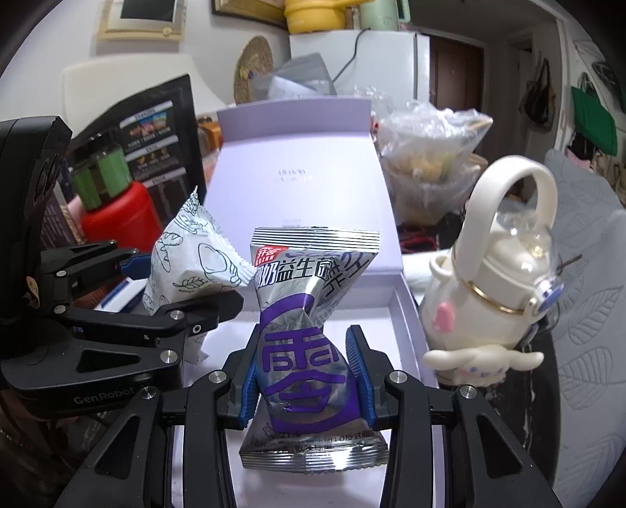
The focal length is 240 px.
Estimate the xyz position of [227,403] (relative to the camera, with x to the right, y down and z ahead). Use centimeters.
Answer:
(-2.7, 4.6, 6.8)

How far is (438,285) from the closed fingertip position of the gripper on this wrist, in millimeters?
98

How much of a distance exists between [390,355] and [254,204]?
0.718ft

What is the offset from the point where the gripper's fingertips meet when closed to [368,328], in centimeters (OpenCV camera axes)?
(6.2, 2.8, 11.4)

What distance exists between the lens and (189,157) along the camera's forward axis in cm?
27.9

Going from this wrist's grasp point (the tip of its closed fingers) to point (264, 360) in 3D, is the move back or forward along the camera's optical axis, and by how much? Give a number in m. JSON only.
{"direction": "back", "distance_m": 0.047}

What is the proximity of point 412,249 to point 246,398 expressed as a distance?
1.037 feet

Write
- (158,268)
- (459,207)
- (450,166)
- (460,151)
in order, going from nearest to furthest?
1. (158,268)
2. (460,151)
3. (450,166)
4. (459,207)

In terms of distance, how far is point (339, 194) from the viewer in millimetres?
262

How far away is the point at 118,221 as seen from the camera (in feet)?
0.650

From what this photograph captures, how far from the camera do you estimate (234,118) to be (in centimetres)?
29.1

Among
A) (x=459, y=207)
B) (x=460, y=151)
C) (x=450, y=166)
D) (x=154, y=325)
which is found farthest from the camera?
(x=459, y=207)

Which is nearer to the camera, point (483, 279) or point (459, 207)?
point (483, 279)

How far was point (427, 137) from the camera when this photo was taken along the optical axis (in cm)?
25.7

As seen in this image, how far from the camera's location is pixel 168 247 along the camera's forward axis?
0.114 meters

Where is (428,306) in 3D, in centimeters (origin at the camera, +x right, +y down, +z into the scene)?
(9.2, 3.0, 16.7)

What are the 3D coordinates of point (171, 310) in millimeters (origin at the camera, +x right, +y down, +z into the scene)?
(-66, 21, 102)

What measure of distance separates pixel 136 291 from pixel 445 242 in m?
0.431

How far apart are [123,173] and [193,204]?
0.524 feet

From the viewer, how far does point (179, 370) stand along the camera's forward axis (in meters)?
0.077

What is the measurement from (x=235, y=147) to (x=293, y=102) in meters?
0.106

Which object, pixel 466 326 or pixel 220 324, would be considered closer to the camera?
pixel 466 326

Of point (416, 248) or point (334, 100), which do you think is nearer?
point (334, 100)

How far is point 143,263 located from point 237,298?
2.92 inches

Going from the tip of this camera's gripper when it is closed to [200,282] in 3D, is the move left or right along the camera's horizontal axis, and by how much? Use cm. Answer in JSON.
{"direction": "left", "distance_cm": 5.3}

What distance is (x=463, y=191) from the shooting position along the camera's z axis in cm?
32.2

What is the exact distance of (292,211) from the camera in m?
0.256
